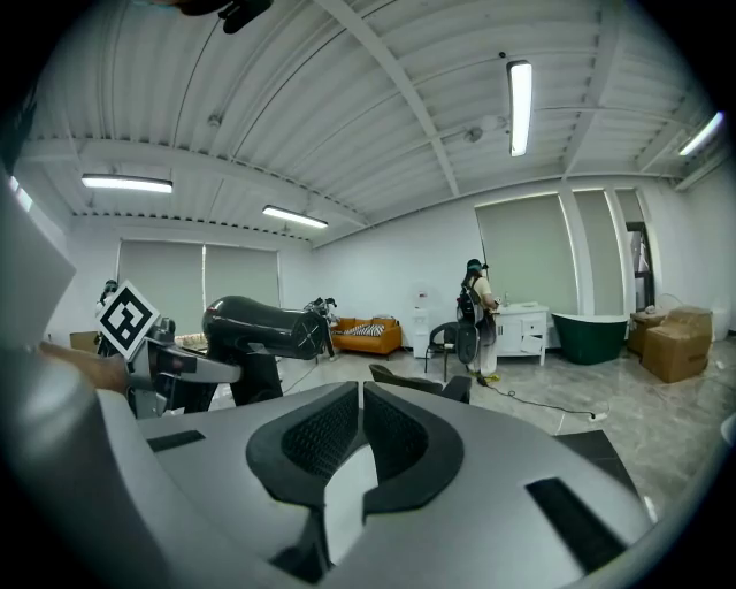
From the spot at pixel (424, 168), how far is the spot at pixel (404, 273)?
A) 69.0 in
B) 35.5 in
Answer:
A
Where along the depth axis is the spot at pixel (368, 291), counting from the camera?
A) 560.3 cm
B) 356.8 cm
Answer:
B
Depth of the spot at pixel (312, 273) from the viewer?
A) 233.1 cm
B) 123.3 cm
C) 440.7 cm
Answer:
C
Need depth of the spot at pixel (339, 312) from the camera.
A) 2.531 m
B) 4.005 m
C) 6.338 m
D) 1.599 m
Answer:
B
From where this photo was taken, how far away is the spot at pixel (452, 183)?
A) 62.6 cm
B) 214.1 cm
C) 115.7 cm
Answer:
B
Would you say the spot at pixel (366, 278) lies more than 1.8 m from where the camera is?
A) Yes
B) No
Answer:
A
